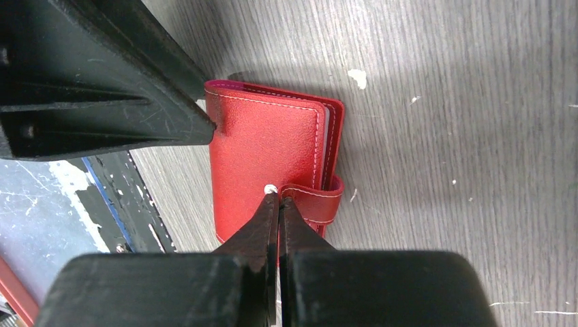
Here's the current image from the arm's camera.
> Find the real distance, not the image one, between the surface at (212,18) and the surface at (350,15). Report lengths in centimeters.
It comes to 7.5 cm.
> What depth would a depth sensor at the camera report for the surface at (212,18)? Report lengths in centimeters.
15.8 cm or so.
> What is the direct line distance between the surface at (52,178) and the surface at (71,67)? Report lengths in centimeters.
Just about 26.6 cm.
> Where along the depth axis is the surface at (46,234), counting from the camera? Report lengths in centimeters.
Roughly 38.0 cm.
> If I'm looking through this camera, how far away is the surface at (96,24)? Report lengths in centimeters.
The surface at (96,24) sits about 9.7 cm away.
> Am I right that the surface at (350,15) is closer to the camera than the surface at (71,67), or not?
no
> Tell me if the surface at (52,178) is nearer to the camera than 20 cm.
no
